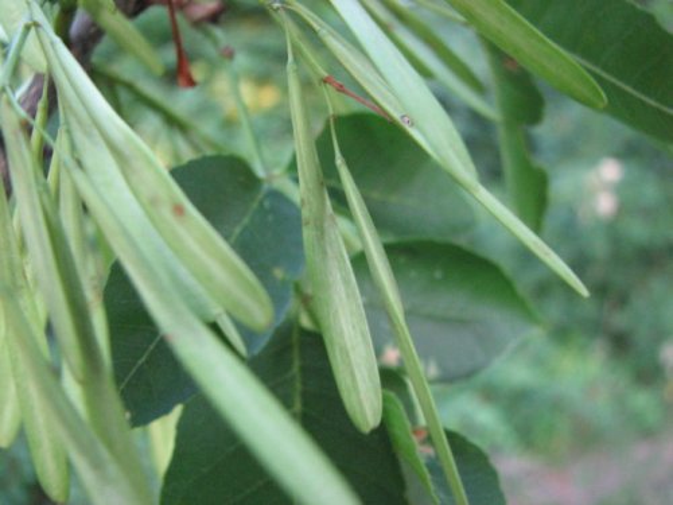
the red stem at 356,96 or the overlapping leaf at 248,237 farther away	The overlapping leaf.
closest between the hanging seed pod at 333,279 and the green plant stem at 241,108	The hanging seed pod.
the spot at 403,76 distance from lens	0.154 meters.
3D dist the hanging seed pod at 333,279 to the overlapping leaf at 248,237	0.049 meters.
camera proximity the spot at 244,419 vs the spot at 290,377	The spot at 244,419.
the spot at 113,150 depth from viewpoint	0.143 meters.
